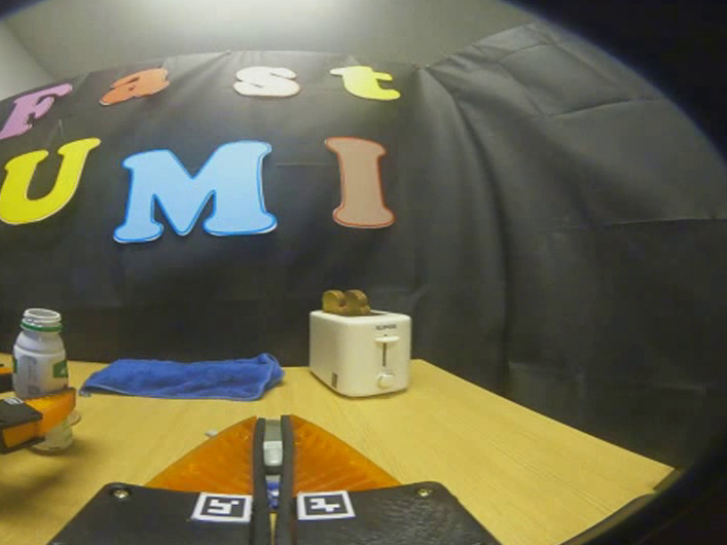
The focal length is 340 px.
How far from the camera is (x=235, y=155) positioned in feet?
2.258

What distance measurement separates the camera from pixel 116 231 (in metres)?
0.572

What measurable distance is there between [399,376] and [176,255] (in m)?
0.527

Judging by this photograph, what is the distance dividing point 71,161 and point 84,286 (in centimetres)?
40.9

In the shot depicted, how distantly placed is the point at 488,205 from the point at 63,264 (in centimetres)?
102.6

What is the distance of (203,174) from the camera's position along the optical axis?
65.5 cm

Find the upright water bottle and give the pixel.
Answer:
(39, 359)

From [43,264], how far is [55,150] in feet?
1.313

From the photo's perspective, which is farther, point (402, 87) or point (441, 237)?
point (402, 87)

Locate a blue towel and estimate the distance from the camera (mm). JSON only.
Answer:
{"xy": [183, 377], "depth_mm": 466}

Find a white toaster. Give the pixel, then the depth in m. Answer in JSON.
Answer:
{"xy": [360, 352], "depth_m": 0.488}

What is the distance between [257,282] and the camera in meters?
0.668

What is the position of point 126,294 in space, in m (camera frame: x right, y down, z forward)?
(-0.509, 0.048, 0.573)

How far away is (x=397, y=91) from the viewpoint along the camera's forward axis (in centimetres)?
90.2

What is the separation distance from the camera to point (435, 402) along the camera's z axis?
47.5 cm

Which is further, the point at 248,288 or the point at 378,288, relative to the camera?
the point at 378,288

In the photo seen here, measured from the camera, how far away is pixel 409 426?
387 millimetres

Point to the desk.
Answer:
(517,457)

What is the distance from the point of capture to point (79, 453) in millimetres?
195

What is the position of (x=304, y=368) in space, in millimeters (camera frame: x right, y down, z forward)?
(-121, 239, 681)

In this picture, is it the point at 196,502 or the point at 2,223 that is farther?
the point at 2,223
